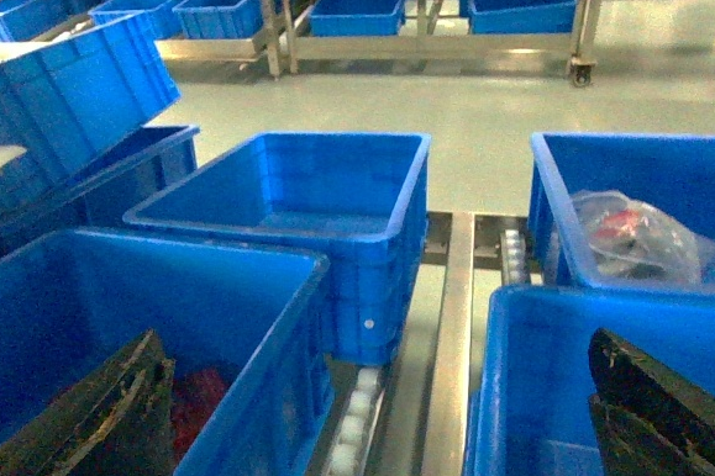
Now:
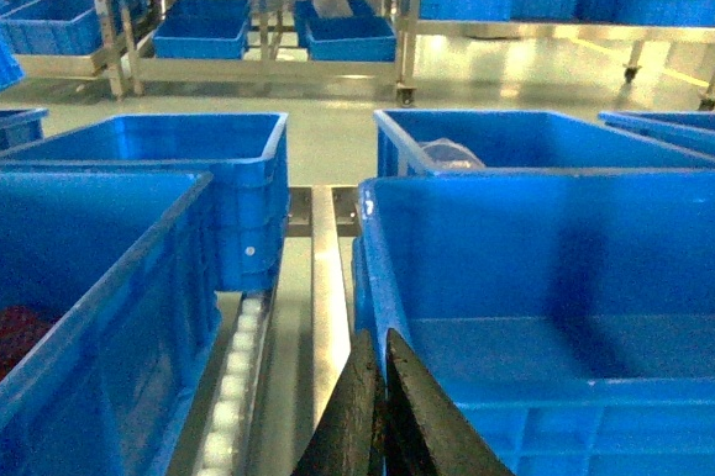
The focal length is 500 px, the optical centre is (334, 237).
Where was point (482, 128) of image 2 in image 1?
[676, 156]
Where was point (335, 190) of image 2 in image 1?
[479, 218]
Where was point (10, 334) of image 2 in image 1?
hidden
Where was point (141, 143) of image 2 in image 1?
[281, 161]
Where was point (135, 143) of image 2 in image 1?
[275, 161]
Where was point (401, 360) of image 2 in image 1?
on the gripper
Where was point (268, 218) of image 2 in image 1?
[391, 290]
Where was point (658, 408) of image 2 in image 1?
out of view
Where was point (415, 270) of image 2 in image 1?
[553, 389]
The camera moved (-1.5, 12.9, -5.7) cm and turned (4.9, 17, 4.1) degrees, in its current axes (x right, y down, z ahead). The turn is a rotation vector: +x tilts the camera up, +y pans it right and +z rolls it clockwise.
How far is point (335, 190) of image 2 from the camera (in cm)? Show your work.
Match in image 1: (479, 218)
Lens distortion: small
With the camera's turn undone = (479, 218) rotated by (-4.9, -17, -4.1) degrees = (327, 256)
Parallax in y = 256 - 190 = 66 px
Pixels from centre = 256 - 237 = 19 px
Depth = (focal length · move down - pixels from centre · move ahead) / parallax = (500 · 12.9 - 19 · (-5.7)) / 66 = (6450 - (-108.3)) / 66 = 6558.3 / 66 = 99.4 cm
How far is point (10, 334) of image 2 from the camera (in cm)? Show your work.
Match in image 1: hidden, so can't triangulate
Estimated depth ≈ 45.9 cm
